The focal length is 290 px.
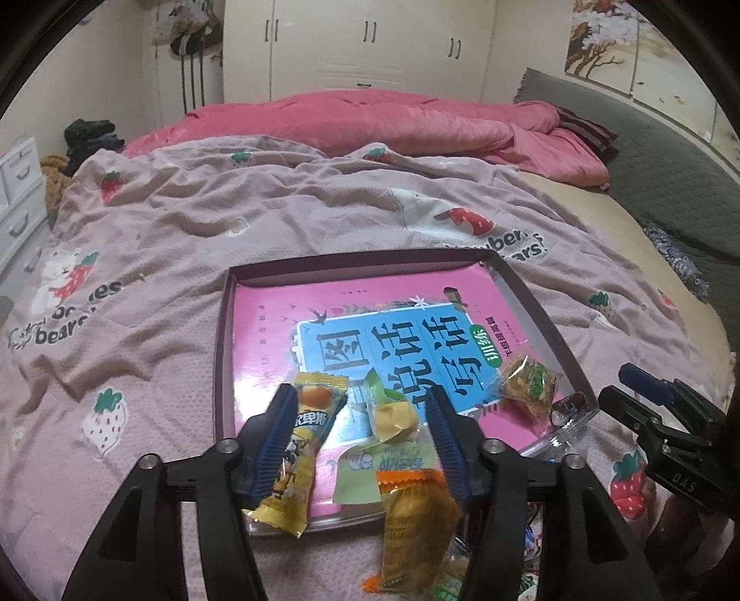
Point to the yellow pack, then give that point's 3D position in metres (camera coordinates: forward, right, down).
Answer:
(296, 463), at (0.147, -0.039, 0.085)

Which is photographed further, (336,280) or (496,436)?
(336,280)

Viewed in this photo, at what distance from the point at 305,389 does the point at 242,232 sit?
242mm

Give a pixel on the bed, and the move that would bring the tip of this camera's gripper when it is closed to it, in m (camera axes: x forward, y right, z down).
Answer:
[139,241], offset (0.148, -0.294, -0.134)

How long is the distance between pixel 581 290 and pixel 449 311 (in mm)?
222

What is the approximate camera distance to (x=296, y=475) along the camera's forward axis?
5.56 inches

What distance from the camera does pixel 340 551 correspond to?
0.445ft

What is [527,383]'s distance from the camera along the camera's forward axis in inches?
7.78

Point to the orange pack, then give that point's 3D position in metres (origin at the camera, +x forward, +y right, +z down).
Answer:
(412, 523), at (0.107, 0.023, 0.097)

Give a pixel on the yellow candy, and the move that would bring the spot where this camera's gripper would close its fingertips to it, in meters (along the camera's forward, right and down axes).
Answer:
[393, 416], offset (0.044, 0.019, 0.029)

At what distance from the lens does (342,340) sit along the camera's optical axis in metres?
0.246

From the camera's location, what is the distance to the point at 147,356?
203mm

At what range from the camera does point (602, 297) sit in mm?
302

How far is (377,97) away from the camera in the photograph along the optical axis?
1021mm

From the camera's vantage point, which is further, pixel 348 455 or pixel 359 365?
pixel 359 365

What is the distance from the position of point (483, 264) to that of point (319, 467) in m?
0.281

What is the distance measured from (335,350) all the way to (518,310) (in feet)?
0.676

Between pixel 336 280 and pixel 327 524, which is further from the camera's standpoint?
pixel 336 280

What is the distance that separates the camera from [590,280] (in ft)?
1.055

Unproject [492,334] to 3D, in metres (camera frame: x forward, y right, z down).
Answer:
(0.268, 0.130, 0.018)

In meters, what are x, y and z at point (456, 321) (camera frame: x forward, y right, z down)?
(0.275, 0.092, 0.005)
